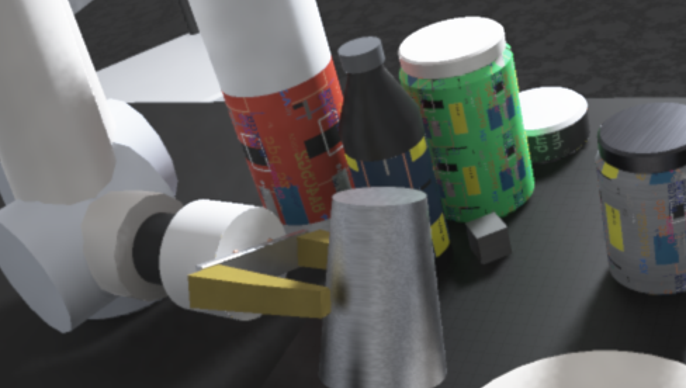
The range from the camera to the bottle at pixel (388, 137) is 63 cm.
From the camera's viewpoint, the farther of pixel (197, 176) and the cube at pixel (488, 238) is pixel (197, 176).
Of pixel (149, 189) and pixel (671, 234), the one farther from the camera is pixel (149, 189).
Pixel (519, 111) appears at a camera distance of 71 cm.
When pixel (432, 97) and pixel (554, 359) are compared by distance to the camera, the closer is pixel (554, 359).
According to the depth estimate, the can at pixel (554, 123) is 78 cm from the camera.
